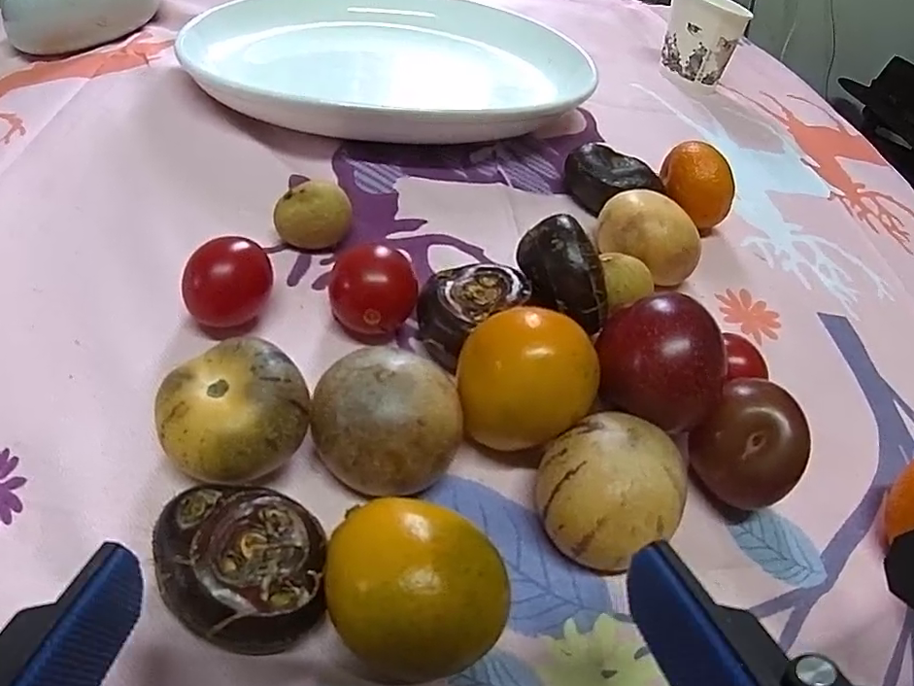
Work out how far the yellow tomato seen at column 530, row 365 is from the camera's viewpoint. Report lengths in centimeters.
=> Its depth is about 14.7 centimeters.
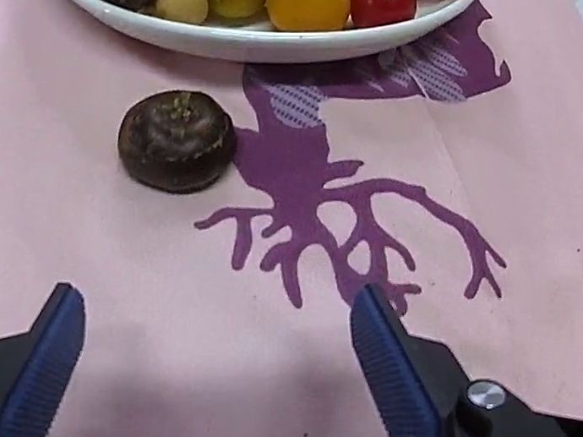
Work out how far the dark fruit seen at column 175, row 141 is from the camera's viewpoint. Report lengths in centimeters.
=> Its depth is about 18.3 centimeters.
